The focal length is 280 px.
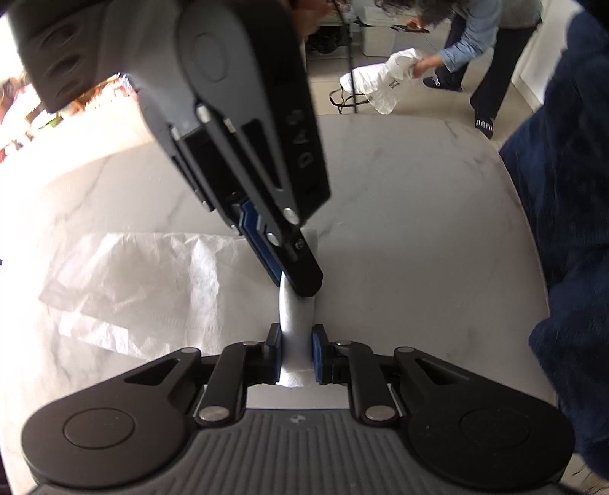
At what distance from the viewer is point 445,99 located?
1424mm

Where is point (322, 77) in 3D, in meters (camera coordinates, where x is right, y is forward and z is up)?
(0.164, 1.576, 1.208)

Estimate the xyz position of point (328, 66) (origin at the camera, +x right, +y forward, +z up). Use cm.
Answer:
(21.8, 163.6, 136.8)

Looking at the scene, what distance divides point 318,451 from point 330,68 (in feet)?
6.89

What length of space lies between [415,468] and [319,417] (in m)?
0.03

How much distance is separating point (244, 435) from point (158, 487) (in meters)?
0.02

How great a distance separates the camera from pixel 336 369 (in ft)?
0.34

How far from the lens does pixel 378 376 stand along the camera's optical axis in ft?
0.25

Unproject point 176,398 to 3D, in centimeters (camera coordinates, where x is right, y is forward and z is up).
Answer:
(-3.2, 6.5, -3.6)

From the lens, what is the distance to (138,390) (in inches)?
2.43

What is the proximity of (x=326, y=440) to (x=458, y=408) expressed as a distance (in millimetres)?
32

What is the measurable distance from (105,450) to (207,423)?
25 mm

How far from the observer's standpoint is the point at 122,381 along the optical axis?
65 mm

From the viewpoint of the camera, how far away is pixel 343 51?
1.74 m

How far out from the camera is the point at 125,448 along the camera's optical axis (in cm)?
4.1

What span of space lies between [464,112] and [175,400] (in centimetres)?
195.5

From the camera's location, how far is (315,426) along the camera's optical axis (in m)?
0.05

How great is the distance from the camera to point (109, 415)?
0.05 metres
